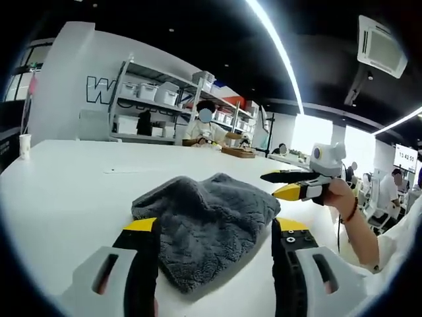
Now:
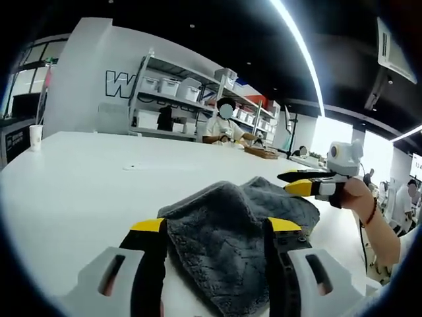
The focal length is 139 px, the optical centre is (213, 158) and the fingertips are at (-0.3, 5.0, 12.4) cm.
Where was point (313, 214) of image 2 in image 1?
[270, 204]
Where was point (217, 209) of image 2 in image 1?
[175, 198]
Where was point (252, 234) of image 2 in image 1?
[206, 219]
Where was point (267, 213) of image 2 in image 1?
[222, 203]
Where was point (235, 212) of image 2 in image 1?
[189, 200]
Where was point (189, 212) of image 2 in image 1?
[153, 201]
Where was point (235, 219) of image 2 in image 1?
[189, 206]
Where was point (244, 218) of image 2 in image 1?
[198, 205]
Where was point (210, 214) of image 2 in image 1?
[170, 203]
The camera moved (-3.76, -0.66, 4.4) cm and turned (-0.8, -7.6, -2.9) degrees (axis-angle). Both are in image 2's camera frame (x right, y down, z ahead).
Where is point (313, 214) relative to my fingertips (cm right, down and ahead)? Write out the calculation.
Same point in image 1: (270, 204)
Lens distortion: too large to triangulate
Estimated depth ~ 17.8 cm
Right of the camera ~ 17.1 cm
Down from the camera ~ 9.6 cm
Offset = (right, down, depth) - fingertips = (17.1, 9.6, 17.8) - (-0.3, 5.0, 12.4) = (17.4, 4.6, 5.4) cm
Would closing now pinch that exact spot? no
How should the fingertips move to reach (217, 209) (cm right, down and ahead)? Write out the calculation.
Same point in image 1: (175, 198)
Lens distortion: small
Corrected for the turn = (175, 198) rotated by (0.8, 7.6, 2.9) degrees = (192, 193)
Disparity in x = 192 - 217 = -25 px
Pixels from centre = 192 - 213 = -21 px
Depth = (focal length * move right - pixels from centre * move ahead) / disparity = (139 * (-3.76) - (-21) * 4.4) / (-25) = (-522.64 - (-92.4)) / (-25) = -430.24 / (-25) = 17.2 cm
Right of the camera ~ 0.5 cm
Down from the camera ~ 6.6 cm
Offset = (right, down, depth) - fingertips = (0.5, 6.6, 17.2) - (-0.3, 5.0, 12.4) = (0.8, 1.6, 4.8) cm
Would closing now pinch that exact spot? no
